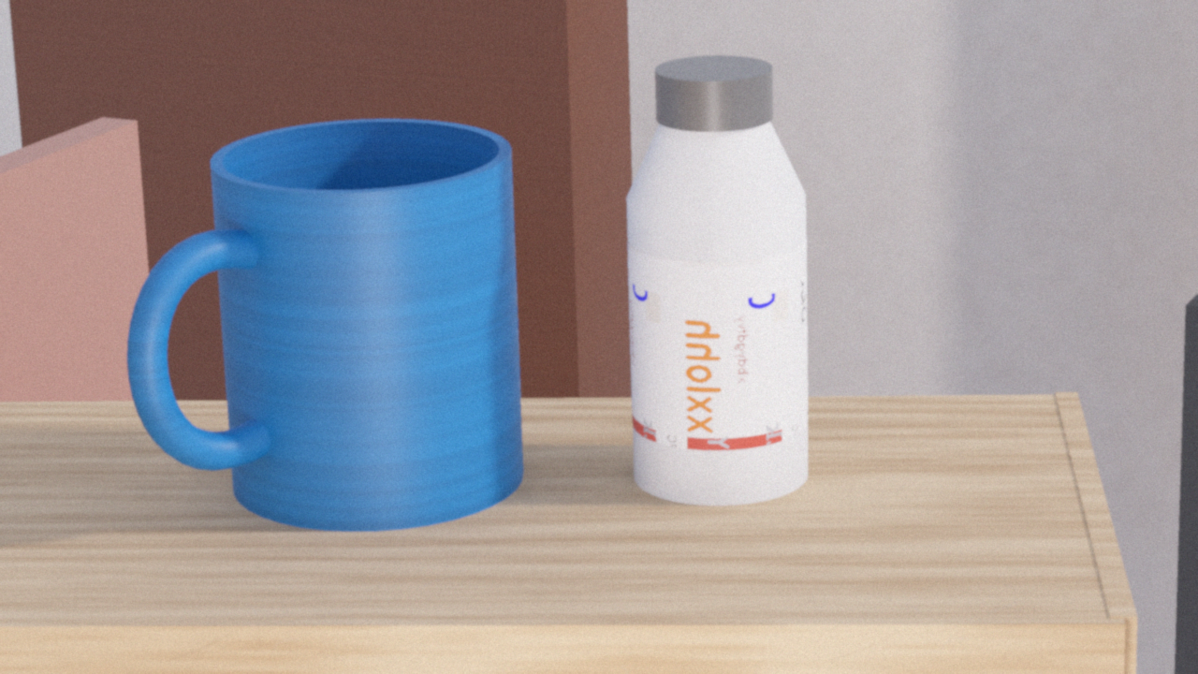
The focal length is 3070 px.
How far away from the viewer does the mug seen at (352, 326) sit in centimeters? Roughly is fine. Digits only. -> 76
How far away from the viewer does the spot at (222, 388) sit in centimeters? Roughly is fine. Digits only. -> 300
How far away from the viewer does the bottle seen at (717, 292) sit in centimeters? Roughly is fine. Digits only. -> 77
